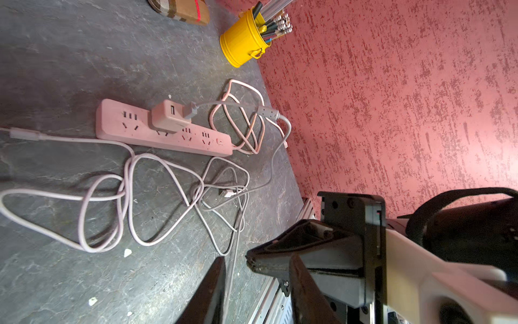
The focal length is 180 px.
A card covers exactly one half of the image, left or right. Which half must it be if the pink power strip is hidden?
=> left
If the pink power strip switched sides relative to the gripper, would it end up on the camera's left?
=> no
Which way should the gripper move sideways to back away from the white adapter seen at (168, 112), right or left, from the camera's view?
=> right
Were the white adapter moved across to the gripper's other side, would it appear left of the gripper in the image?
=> no
